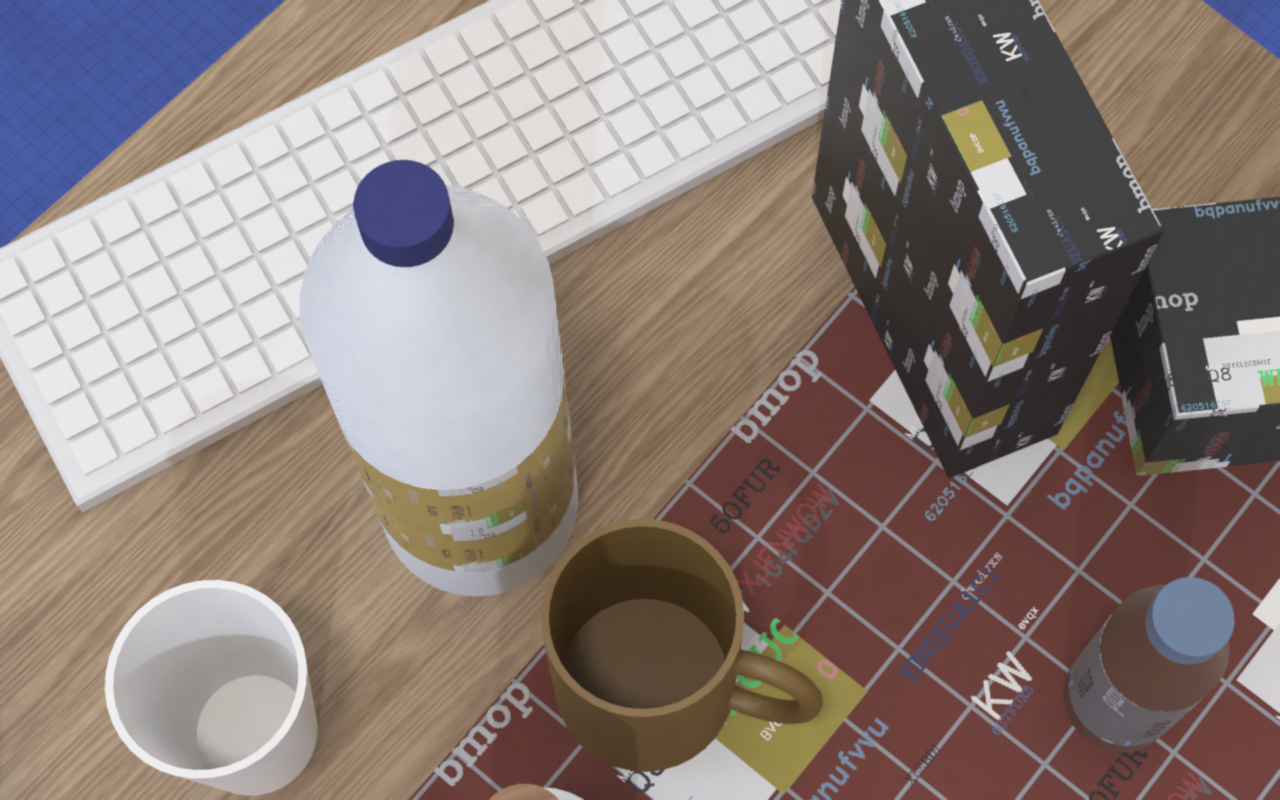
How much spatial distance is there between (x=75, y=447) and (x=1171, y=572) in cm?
48.5

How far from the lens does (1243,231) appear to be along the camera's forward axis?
923 mm

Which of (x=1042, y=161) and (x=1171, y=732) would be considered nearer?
(x=1042, y=161)

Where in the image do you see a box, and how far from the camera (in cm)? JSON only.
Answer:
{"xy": [977, 214], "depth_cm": 78.8}

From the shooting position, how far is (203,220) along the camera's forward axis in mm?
1001

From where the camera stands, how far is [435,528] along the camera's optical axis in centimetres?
86.2

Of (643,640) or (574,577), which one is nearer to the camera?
(574,577)

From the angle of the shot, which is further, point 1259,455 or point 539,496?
point 1259,455

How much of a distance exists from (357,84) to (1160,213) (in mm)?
372

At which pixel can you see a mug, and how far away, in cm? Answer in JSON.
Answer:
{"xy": [655, 647], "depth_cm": 94.4}

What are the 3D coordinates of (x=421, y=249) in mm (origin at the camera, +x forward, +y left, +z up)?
(680, 68, 47)

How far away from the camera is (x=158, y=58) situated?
75.03 inches

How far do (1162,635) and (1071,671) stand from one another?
126 mm

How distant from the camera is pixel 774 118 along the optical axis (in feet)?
3.346

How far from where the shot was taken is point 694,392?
98.9 centimetres

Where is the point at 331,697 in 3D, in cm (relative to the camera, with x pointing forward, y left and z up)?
(94.3, 13.3, -12.8)

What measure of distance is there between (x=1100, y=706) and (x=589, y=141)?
1.135 feet

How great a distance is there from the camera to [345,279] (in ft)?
2.349

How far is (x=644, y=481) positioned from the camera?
975mm
